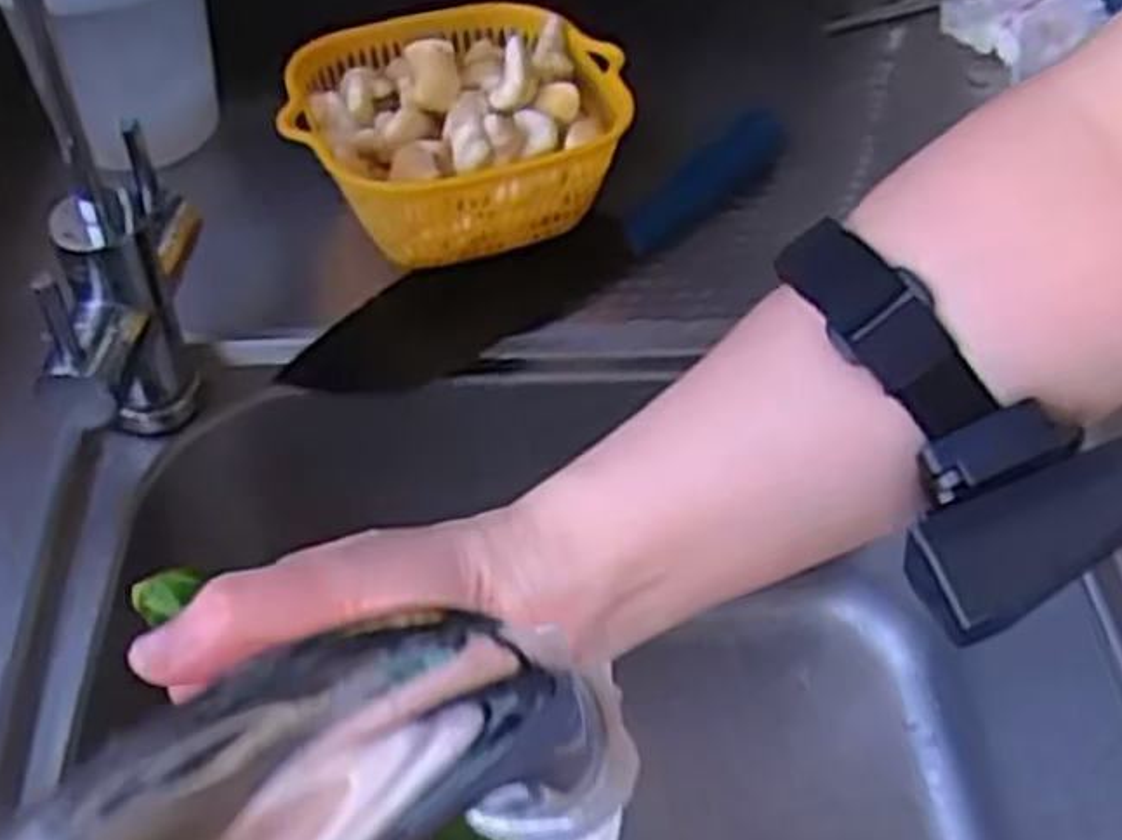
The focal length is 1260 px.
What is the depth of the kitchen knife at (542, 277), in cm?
59.1
